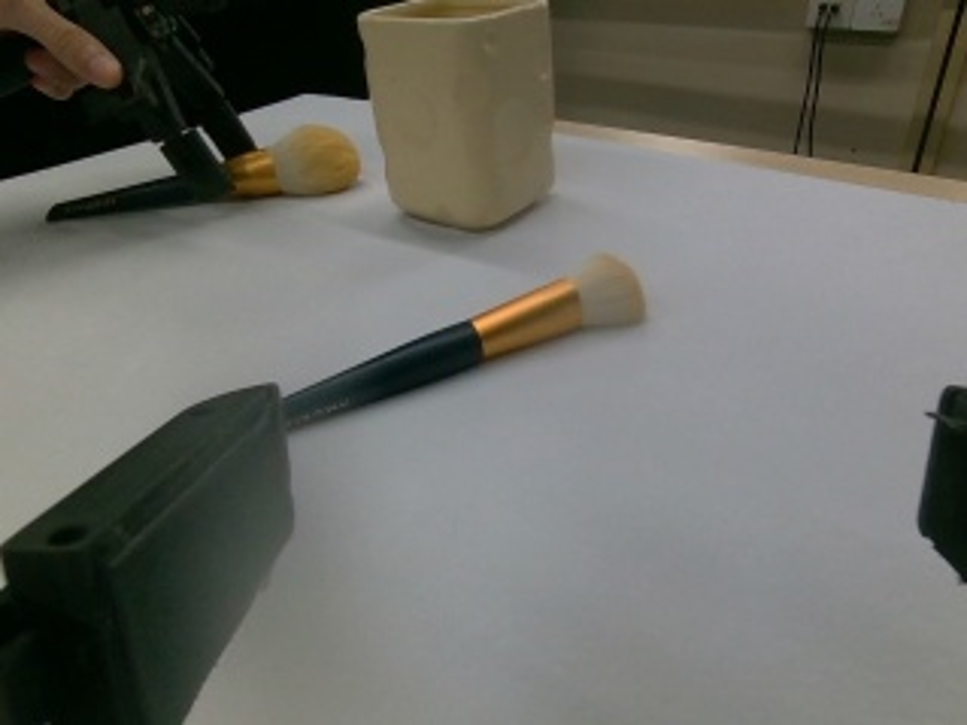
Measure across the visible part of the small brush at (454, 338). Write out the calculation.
Actual size: about 13.0 cm
Edge pixels: (324, 379), (637, 282)
Size in the image = sqrt((637 - 324)^2 + (379 - 282)^2) = 328 px
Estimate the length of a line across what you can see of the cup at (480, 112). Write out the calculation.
Actual size: about 9.5 cm
Edge pixels: (377, 119), (552, 108)
Size in the image = sqrt((552 - 377)^2 + (119 - 108)^2) = 175 px
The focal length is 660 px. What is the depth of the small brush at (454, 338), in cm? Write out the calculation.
Depth = focal length * actual size / size in the image = 660 * 13.0 / 328 = 26.2 cm
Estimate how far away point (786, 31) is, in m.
1.34
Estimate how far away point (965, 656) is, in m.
0.16
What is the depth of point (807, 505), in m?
0.20
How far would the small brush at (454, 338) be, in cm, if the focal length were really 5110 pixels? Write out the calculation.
Depth = focal length * actual size / size in the image = 5110 * 13.0 / 328 = 202.5 cm
